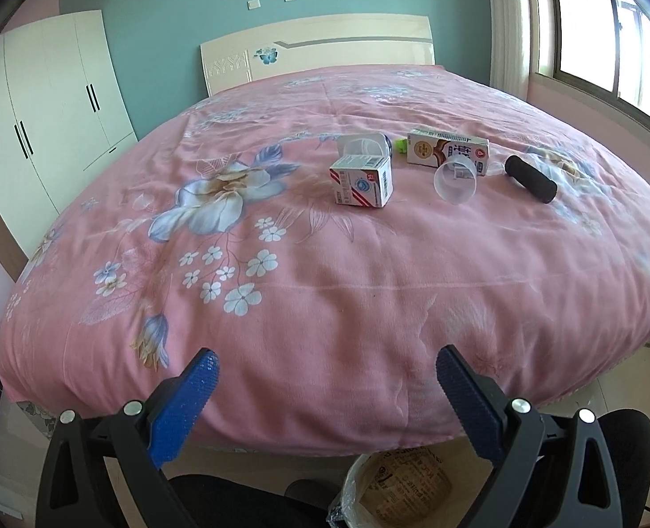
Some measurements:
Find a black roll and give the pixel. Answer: (530, 185)
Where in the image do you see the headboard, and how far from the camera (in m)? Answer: (317, 46), 1.548 m
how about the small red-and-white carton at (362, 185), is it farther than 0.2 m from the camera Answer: yes
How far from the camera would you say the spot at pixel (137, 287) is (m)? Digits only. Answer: 0.252
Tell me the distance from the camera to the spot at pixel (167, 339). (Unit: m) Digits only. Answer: 0.197
